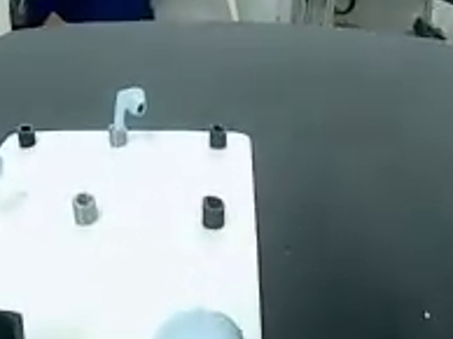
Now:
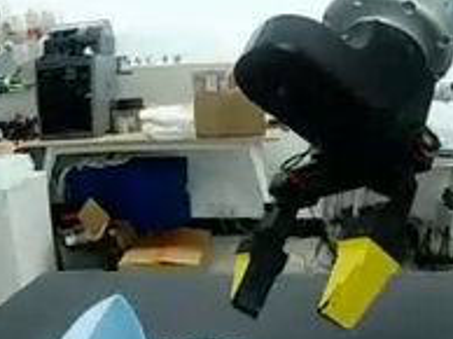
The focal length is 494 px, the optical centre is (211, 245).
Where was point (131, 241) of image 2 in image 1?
hidden
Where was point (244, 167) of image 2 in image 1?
out of view
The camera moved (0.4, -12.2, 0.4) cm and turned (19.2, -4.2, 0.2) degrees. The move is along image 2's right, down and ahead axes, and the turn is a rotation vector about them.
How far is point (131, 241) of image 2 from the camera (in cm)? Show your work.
Match in image 1: hidden, so can't triangulate
Depth ~ 266.5 cm
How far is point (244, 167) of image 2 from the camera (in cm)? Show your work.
Match in image 1: out of view, so can't triangulate
Depth ~ 308.9 cm
